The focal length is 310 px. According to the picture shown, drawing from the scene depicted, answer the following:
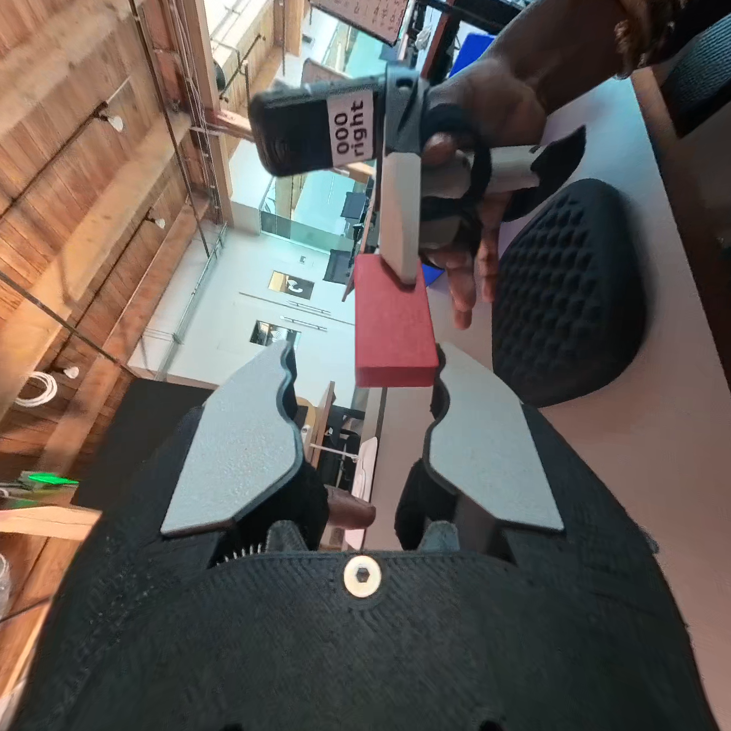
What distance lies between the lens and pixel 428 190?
0.149 meters

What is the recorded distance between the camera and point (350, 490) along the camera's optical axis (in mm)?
1847

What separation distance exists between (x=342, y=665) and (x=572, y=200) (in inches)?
12.26

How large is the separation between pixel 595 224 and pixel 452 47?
1.756m

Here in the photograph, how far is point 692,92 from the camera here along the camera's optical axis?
250mm

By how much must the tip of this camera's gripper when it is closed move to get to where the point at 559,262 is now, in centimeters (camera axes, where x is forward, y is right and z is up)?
(9.7, 15.3, 7.1)

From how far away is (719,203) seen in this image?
0.214m

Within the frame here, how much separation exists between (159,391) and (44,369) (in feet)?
12.059

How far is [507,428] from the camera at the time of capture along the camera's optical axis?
82 millimetres

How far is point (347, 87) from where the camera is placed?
189 millimetres

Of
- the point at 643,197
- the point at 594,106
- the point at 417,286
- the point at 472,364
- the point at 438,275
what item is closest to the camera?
the point at 472,364

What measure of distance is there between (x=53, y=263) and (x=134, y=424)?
136.69 inches

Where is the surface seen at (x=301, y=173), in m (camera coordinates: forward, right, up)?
(0.219, -0.046, 0.137)

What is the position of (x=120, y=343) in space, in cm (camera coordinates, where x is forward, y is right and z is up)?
(401.2, -320.5, 28.6)

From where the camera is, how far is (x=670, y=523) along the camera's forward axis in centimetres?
14.7

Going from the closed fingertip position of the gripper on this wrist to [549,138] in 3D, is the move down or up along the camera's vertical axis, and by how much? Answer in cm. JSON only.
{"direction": "up", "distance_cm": 23.6}

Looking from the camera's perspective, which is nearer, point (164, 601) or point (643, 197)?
point (164, 601)

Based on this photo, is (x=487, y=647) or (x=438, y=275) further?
(x=438, y=275)

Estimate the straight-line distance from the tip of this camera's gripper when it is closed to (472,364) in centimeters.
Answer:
5.3

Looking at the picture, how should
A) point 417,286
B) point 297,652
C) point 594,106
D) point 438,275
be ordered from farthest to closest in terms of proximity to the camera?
1. point 438,275
2. point 594,106
3. point 417,286
4. point 297,652

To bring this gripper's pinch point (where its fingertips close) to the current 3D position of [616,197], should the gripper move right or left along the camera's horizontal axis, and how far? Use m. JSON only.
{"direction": "right", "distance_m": 0.181}

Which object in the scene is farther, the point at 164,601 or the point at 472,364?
the point at 472,364

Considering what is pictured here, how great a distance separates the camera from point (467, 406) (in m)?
0.089

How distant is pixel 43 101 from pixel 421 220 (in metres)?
4.024

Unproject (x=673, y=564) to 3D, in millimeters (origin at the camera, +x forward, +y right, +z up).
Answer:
(142, 143, -92)

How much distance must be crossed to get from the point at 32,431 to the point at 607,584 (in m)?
4.740

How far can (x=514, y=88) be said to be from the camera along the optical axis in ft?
0.625
